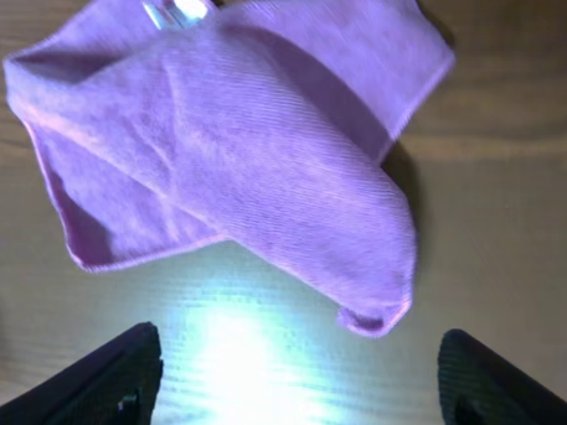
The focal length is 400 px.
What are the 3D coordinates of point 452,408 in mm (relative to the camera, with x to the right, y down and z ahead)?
(35, 40, 81)

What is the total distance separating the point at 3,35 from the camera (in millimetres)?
295

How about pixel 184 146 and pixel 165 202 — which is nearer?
pixel 184 146

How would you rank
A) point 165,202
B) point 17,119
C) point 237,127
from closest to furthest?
point 237,127, point 165,202, point 17,119

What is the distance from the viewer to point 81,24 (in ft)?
0.91

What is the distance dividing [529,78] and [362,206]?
0.13m

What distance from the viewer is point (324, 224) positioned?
22.8cm

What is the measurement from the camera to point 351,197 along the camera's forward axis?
8.60 inches

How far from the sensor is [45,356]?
31.7 cm

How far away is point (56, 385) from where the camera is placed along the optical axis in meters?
0.07

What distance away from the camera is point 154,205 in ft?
0.93

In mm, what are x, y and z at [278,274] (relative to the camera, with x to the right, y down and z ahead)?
(-3, 42, 273)

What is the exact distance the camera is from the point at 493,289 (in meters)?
0.25

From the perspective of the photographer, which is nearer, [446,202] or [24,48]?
[446,202]

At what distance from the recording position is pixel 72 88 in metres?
0.26

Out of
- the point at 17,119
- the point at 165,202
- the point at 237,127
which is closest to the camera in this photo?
the point at 237,127

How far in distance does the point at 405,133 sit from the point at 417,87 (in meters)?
0.03

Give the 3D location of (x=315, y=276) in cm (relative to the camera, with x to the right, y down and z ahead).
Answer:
(1.9, 3.8, 23.5)

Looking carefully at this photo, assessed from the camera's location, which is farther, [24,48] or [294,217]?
[24,48]

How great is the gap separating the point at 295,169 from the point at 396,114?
74 mm

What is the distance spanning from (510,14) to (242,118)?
6.60 inches

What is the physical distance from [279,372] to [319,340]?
1.48 inches
